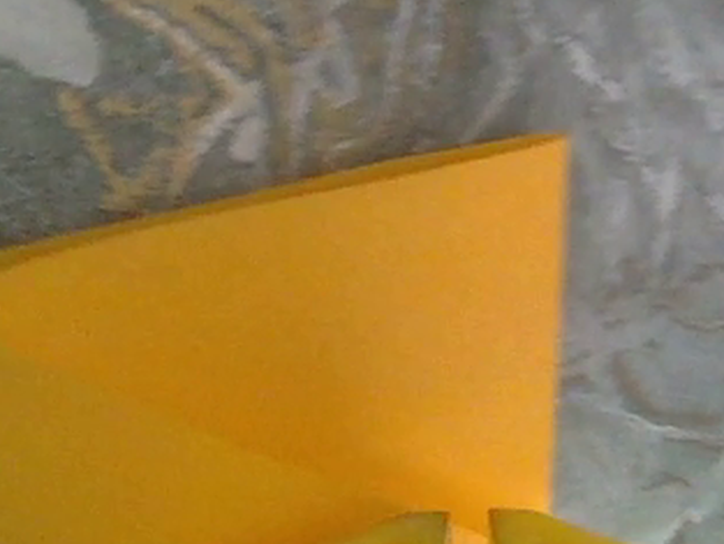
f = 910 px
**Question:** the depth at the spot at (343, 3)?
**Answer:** 3.7 in.

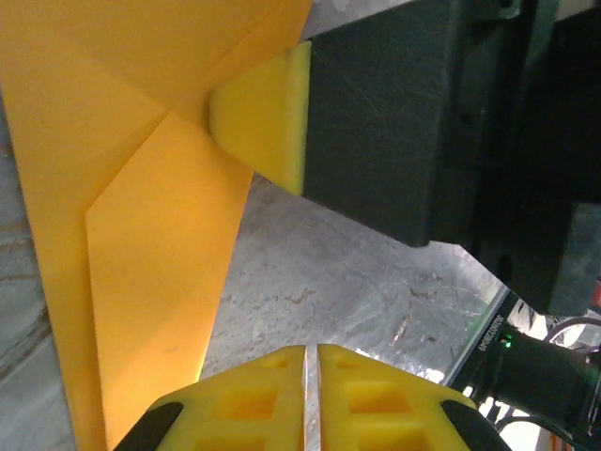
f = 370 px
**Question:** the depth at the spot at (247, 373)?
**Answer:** 2.9 in.

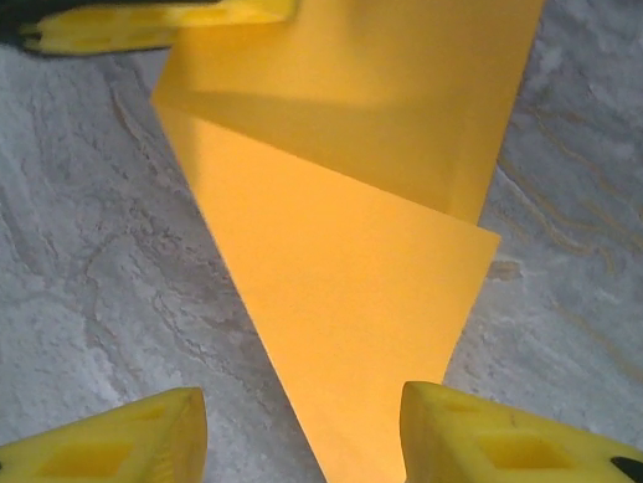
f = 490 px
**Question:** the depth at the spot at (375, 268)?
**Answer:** 4.9 in.

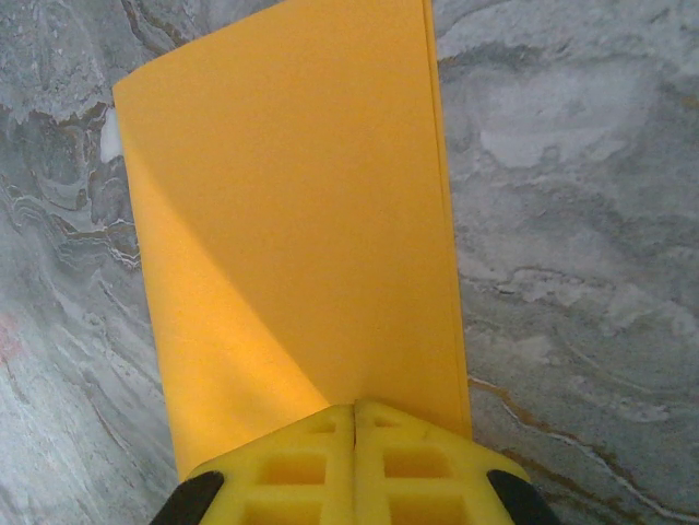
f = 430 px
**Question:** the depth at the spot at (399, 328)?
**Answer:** 3.4 in.

